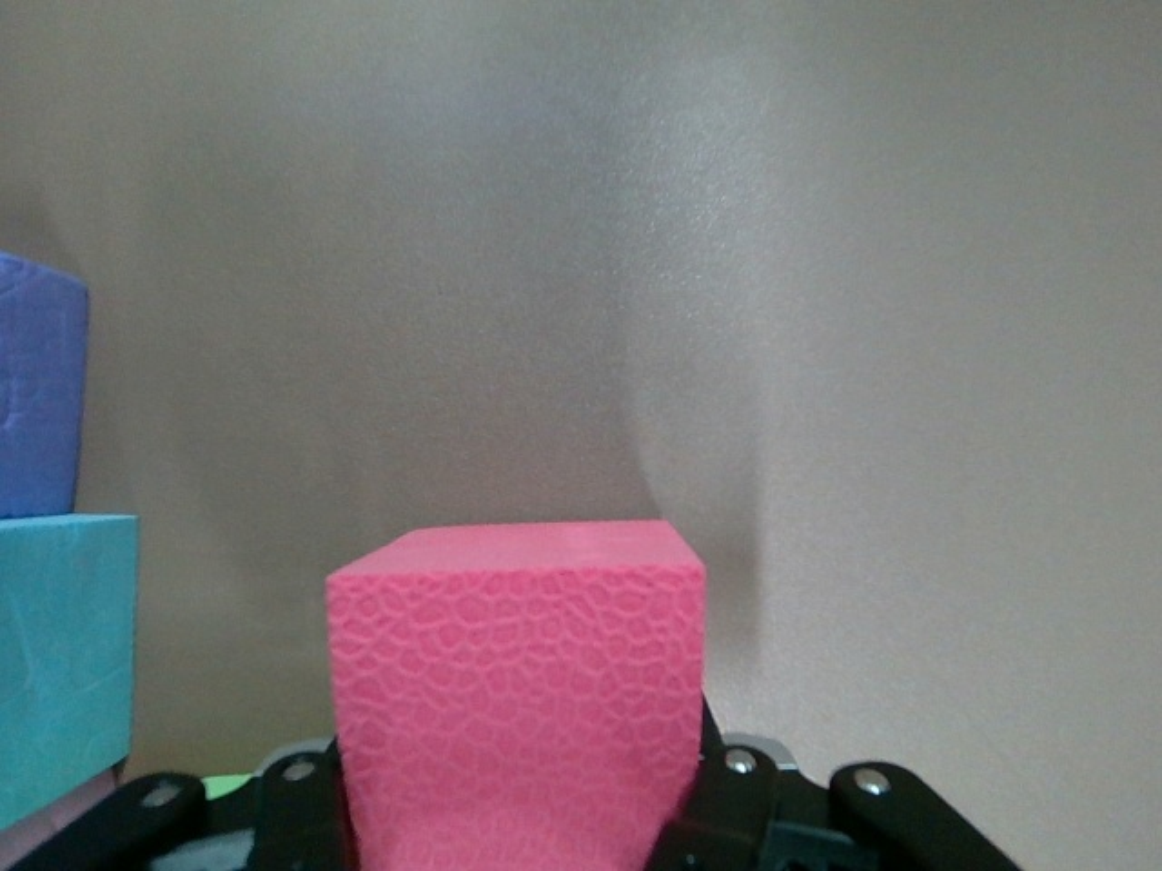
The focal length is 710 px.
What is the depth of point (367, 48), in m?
0.18
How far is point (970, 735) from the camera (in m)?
0.17
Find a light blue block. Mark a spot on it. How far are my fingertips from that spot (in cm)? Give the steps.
Where the fingertips would meet: pixel (539, 694), depth ≈ 16.4 cm
Light blue block: pixel (69, 563), depth ≈ 15.4 cm
Forward = object depth − fingertip depth = 15.4 − 16.4 = -1.0 cm
Right of the fingertips ≈ -10.4 cm
Down from the fingertips ≈ -3.2 cm
Total distance = √(forward² + right² + down²) = √((-1.0)² + (-10.4)² + (-3.2)²) = 10.9 cm
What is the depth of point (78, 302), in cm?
17.5
